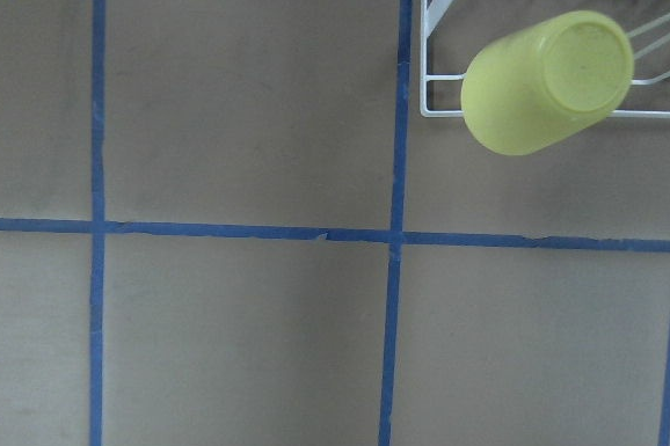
1. Quick check: width of the IKEA cup? Reply in plain English.
Something like 6.2 cm.
2. What's the depth to the IKEA cup? Reply in plain English.
27.1 cm from the camera.
3. What's the real length of the IKEA cup, longest dimension? Reply in plain English.
It measures roughly 9.9 cm.
